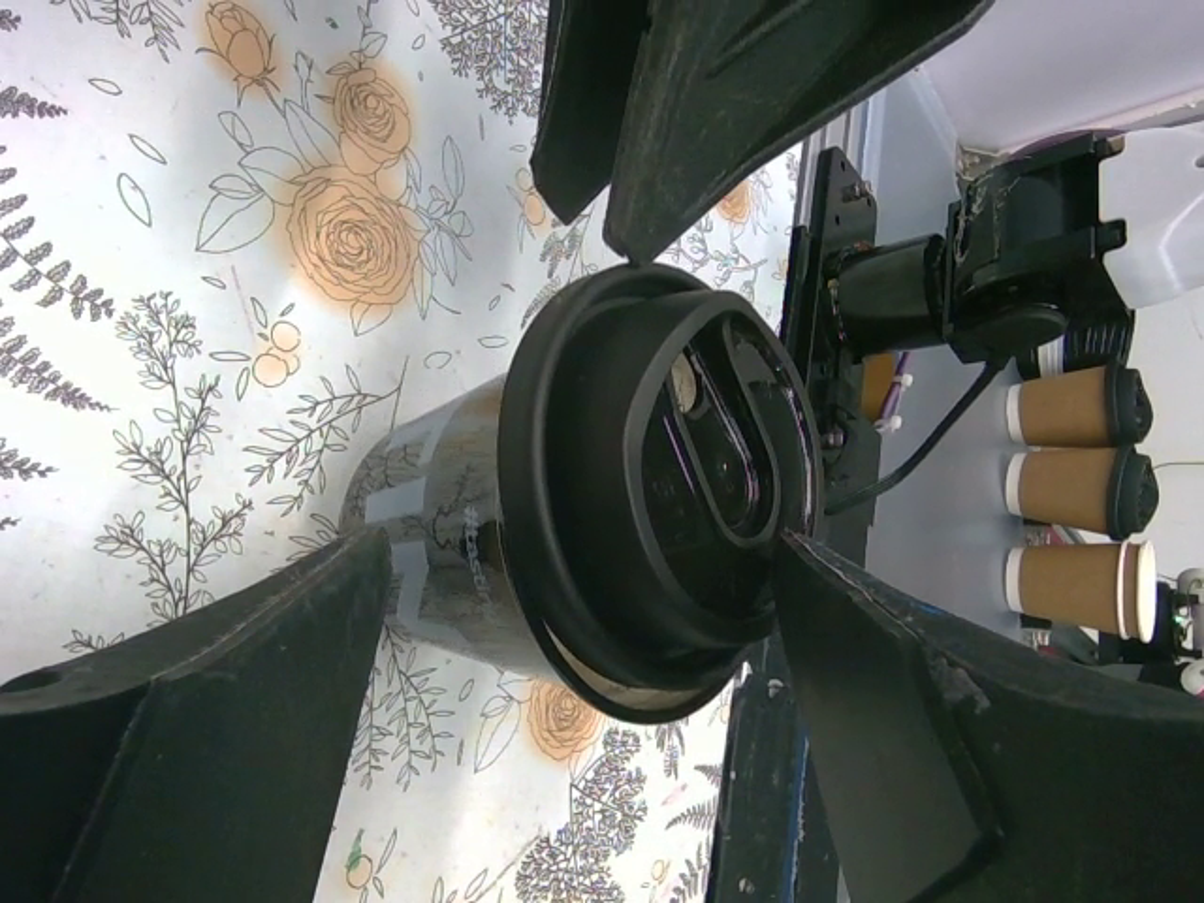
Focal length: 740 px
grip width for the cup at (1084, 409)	7 cm
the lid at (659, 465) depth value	13 cm
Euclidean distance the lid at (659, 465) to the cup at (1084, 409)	71 cm
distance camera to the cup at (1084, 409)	68 cm
